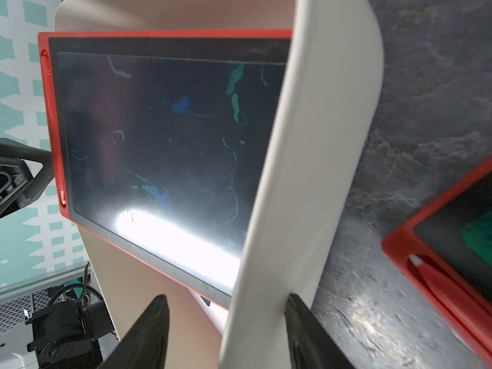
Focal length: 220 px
With the gripper as reference, the tablet at (162,104) sits to the left.
Looking down the gripper's axis, the fingertips are behind the tablet at (162,104) by 0.081 m.
The TCP, moving up or down in the tool frame to center on the tablet at (162,104), needs to go 0.068 m up.
